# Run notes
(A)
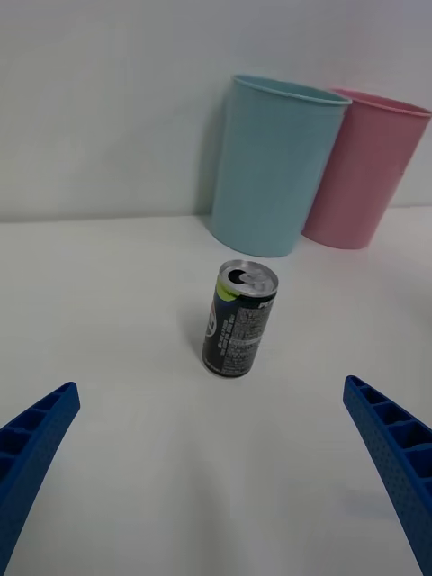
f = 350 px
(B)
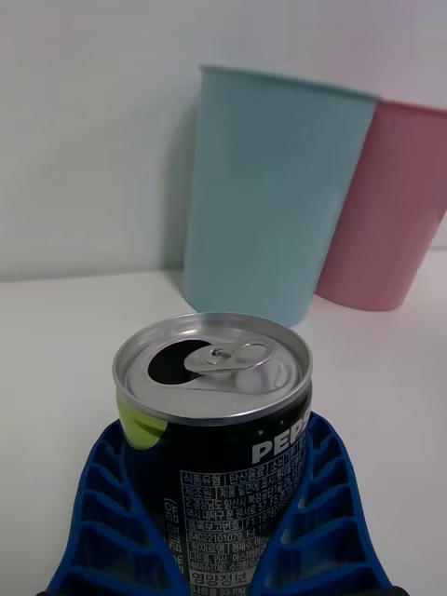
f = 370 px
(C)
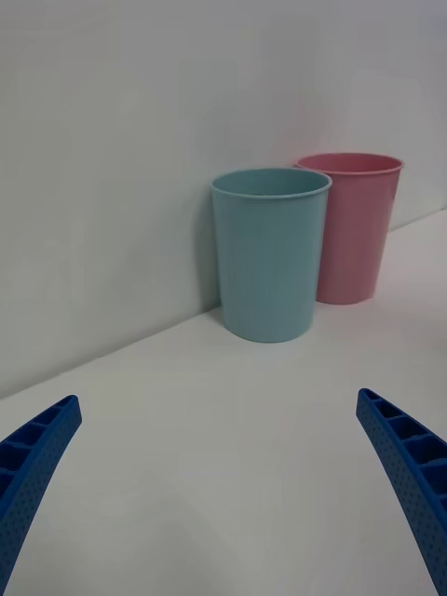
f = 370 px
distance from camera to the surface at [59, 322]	498 millimeters
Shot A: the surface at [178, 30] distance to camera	455 millimeters
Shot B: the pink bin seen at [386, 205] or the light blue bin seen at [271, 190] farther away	the pink bin
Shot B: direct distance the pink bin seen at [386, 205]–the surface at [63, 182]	336 millimeters
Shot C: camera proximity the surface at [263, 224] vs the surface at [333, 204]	the surface at [263, 224]
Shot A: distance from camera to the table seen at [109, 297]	413 millimeters
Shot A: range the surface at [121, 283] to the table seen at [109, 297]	30 millimeters
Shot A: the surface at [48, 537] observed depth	213 millimeters
